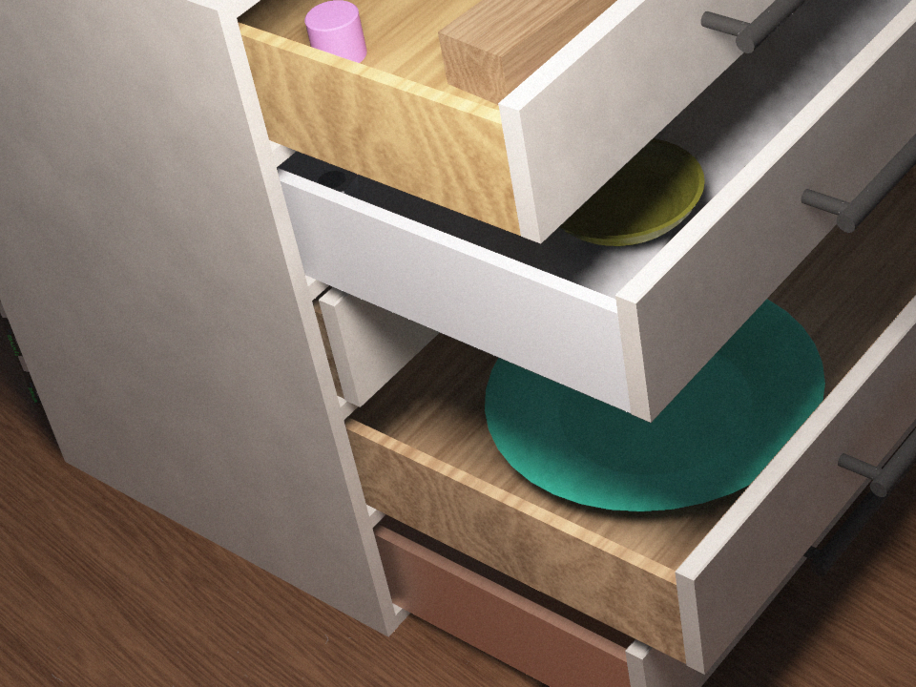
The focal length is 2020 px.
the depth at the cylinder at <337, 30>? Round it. 43 inches.
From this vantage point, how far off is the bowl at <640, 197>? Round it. 44 inches.
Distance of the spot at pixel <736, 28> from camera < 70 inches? Yes.
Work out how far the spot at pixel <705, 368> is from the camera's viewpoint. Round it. 51 inches.
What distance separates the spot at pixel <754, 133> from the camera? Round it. 46 inches.
